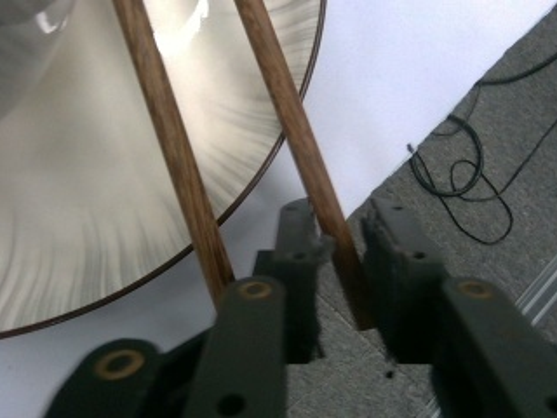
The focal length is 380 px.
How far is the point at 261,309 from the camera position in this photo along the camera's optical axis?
6.6 cm

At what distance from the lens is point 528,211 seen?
0.850 m

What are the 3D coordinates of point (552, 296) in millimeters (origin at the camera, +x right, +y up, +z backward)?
(679, -218, -879)

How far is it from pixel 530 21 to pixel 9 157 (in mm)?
185

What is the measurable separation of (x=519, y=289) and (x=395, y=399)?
15.56 inches

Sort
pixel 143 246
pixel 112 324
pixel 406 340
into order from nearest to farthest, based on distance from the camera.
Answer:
pixel 406 340 < pixel 143 246 < pixel 112 324

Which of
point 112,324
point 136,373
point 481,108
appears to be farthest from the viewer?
point 481,108

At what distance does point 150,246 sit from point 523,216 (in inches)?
38.02

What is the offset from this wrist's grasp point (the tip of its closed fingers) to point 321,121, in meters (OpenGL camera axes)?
(-0.003, 0.037, -0.020)

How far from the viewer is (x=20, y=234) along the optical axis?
10.9 cm

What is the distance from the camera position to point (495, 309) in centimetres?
6.2

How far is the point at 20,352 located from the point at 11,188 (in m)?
0.052

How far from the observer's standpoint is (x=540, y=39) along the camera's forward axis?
2.686 ft

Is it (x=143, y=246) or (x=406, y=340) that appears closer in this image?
(x=406, y=340)

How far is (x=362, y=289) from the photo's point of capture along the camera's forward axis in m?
0.090

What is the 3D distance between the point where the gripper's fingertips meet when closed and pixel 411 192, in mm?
748

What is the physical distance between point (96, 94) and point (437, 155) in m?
0.810

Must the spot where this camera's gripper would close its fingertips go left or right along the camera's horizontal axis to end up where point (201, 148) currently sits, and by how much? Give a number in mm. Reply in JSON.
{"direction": "left", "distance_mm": 40}

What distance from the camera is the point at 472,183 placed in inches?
32.43

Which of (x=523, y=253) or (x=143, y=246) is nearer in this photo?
(x=143, y=246)

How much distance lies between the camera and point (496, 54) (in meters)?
0.139

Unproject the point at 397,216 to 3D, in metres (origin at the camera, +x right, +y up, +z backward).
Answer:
(0.030, -0.002, -0.093)

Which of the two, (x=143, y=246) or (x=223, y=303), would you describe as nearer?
(x=223, y=303)

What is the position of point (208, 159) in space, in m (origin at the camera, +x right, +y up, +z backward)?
(-0.020, 0.014, -0.111)

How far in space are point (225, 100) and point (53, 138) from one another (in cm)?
4.9

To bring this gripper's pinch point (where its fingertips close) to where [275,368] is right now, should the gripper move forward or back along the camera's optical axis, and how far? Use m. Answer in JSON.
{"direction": "back", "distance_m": 0.058}

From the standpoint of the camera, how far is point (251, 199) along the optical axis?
0.420ft
